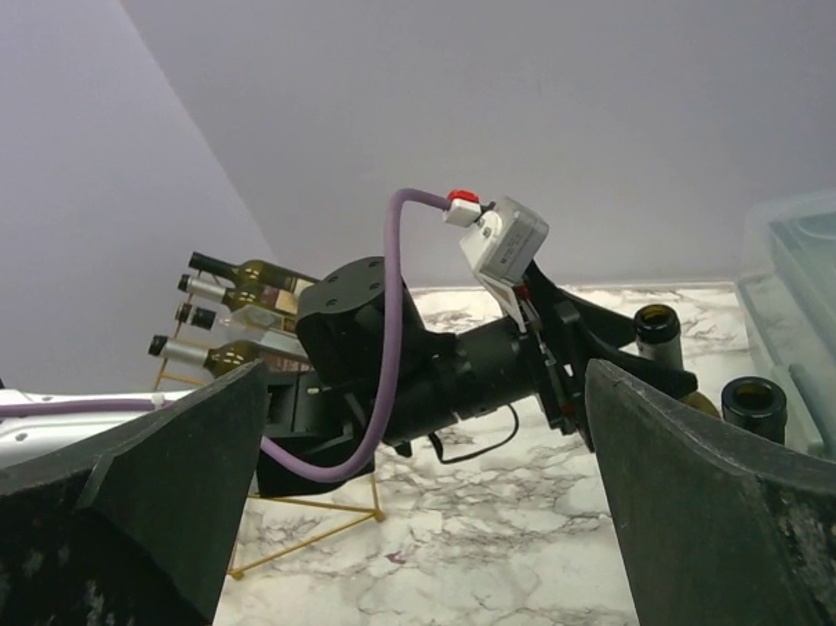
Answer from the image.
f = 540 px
Operator: The translucent plastic box near 810,281 sits on which side of the fingers, left or right?
Robot: right
Operator: Please estimate how far the translucent plastic box near 810,281 lies ahead of the gripper tips along its pointing axis. Give it in cm.
Robot: 21.5
